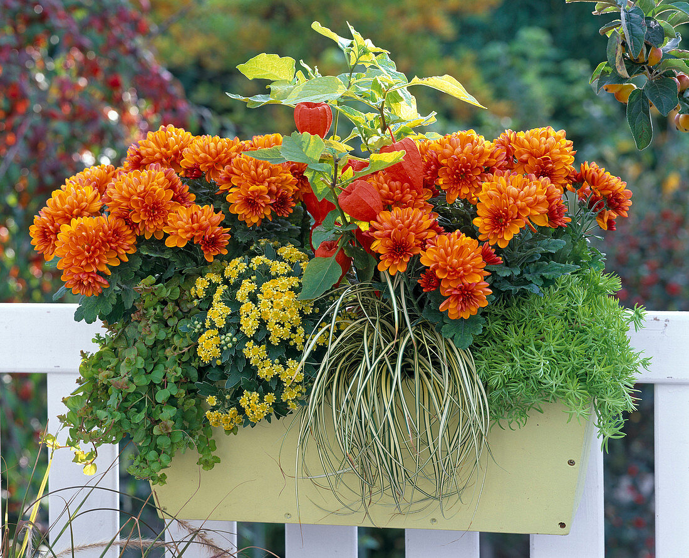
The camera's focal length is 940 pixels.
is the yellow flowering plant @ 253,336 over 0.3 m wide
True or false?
False
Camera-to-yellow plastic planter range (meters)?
1.25
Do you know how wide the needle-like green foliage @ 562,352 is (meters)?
0.22
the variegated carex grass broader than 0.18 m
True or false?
True
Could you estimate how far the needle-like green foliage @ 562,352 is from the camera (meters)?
1.19
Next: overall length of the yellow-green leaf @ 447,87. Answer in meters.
0.10
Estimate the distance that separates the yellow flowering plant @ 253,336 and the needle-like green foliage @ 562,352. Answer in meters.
0.40
